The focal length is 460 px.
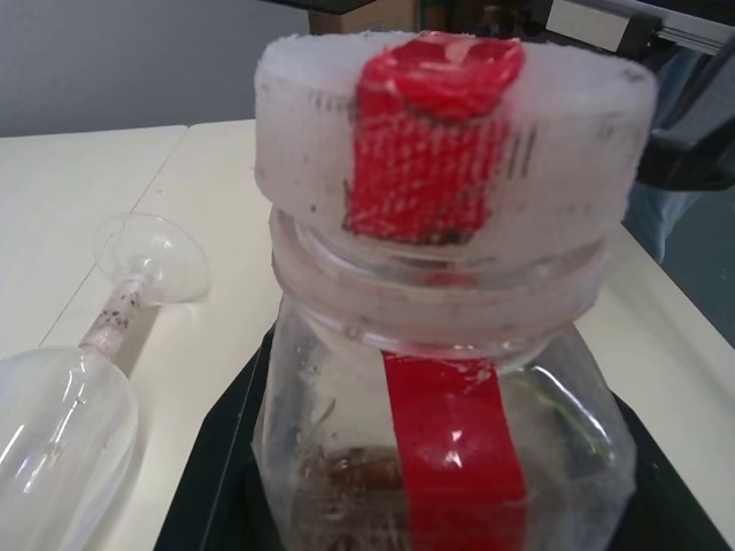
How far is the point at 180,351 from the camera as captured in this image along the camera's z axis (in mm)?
280

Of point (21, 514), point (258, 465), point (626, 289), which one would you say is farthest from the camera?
point (626, 289)

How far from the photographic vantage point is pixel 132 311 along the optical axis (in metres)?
0.289

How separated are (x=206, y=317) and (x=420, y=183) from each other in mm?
263

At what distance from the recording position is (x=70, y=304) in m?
0.328

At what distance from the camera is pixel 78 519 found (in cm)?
20.1

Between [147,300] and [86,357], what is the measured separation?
0.227 ft

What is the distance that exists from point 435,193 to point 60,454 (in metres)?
0.248

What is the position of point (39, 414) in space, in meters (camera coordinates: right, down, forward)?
(-0.174, 0.074, 0.238)

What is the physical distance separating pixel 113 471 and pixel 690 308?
33.5 centimetres

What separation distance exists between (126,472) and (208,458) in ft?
0.637

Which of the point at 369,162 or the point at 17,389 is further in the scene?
the point at 17,389

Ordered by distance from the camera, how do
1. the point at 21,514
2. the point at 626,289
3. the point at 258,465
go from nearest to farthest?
the point at 258,465, the point at 21,514, the point at 626,289

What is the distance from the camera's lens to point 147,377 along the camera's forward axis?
0.865ft

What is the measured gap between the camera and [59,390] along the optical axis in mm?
244

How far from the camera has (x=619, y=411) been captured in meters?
0.068

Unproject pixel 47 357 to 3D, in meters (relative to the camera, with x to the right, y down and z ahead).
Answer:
(-0.180, 0.046, 0.252)

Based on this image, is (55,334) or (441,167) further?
(55,334)

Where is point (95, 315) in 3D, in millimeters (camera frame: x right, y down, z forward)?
(-190, 27, 315)

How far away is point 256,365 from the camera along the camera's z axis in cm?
7.1

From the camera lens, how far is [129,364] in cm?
27.3

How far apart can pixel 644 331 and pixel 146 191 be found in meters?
0.452

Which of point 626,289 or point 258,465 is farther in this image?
point 626,289
